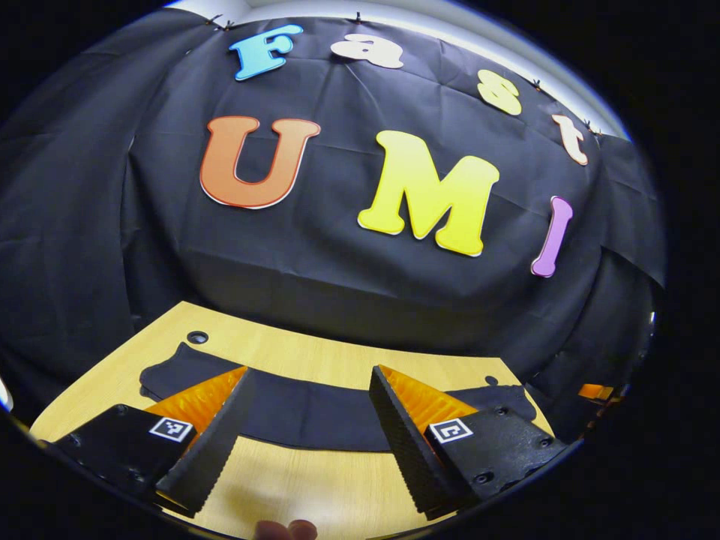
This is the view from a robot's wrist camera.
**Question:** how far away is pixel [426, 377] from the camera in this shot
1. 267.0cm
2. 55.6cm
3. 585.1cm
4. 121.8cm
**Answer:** 2

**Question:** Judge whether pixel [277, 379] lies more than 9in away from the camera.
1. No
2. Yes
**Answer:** 2

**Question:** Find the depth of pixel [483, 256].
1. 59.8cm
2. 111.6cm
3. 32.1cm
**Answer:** 1

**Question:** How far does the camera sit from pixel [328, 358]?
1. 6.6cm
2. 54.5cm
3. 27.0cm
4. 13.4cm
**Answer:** 2

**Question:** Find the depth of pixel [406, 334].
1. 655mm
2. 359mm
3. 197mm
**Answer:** 1

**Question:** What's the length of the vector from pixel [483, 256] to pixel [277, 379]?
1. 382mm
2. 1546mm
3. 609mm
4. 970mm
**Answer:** 3

